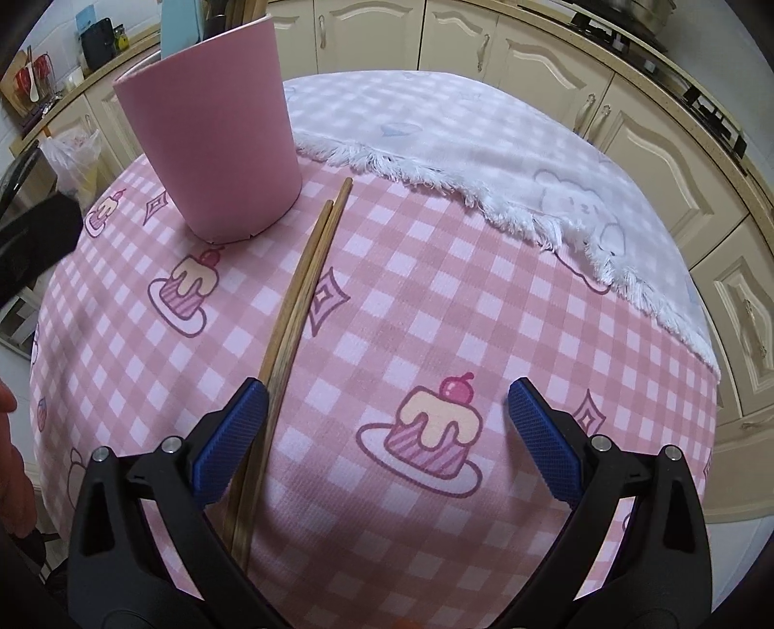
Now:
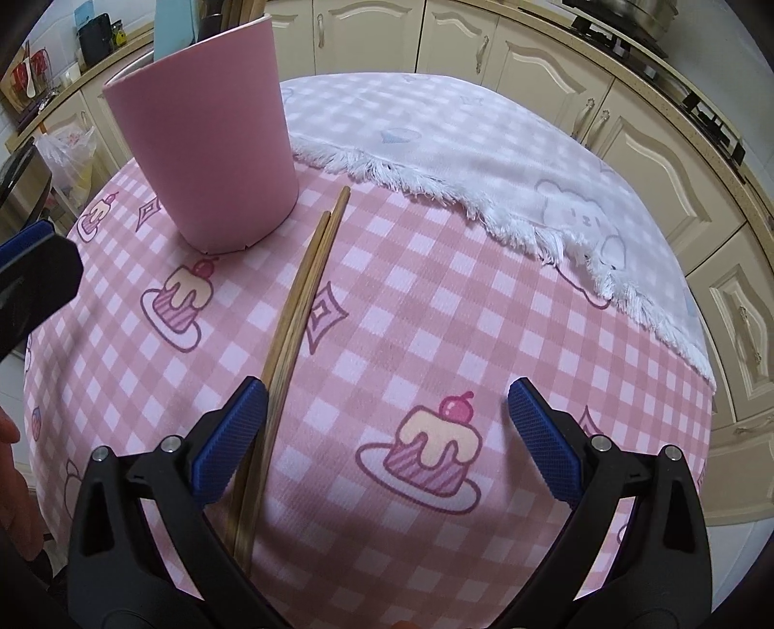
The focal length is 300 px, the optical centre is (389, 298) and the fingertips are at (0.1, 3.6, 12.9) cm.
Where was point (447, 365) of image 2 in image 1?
[447, 346]
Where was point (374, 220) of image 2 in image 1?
[375, 209]
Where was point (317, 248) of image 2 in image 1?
[319, 236]
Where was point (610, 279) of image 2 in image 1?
[610, 265]
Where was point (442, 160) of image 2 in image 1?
[441, 152]
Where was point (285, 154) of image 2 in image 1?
[288, 148]
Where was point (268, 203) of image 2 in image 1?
[272, 195]
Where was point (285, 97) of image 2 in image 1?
[288, 95]
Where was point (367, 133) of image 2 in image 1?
[368, 128]
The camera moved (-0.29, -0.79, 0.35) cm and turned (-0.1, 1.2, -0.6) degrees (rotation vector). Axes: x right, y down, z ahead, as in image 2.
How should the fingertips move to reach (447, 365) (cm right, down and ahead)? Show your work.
Match in image 1: (447, 346)
Lens distortion: small
Without the rotation = (447, 346) rotated by (0.1, -1.2, 0.6) degrees = (440, 346)
Shift in y = 346 - 365 = -19 px
Pixels from centre = 346 - 298 = 48 px
Depth = (focal length * move down - pixels from centre * move ahead) / shift = (300 * (-0.79) - 48 * 0.35) / (-19) = (-237 - 16.8) / (-19) = -253.8 / (-19) = 13.4 cm
Right of the camera ≈ 2.7 cm
Down from the camera ≈ 3.1 cm
From the fingertips = (right, down, depth) - fingertips = (2.7, 3.1, 13.4) - (0.1, 3.6, 12.9) = (2.6, -0.5, 0.5) cm
Between the fingers? maybe
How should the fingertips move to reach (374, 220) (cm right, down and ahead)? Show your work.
Match in image 1: (375, 209)
Lens distortion: too large to triangulate
Estimated depth ≈ 15.9 cm
Right of the camera = (x - centre x) * depth / focal length = (374 - 389) * 15.9 / 300 = -0.8 cm
Down from the camera = (y - centre y) * depth / focal length = (220 - 298) * 15.9 / 300 = -4.1 cm
From the fingertips = (right, down, depth) - fingertips = (-0.8, -4.1, 15.9) - (0.1, 3.6, 12.9) = (-0.9, -7.7, 3.0) cm
Between the fingers? no
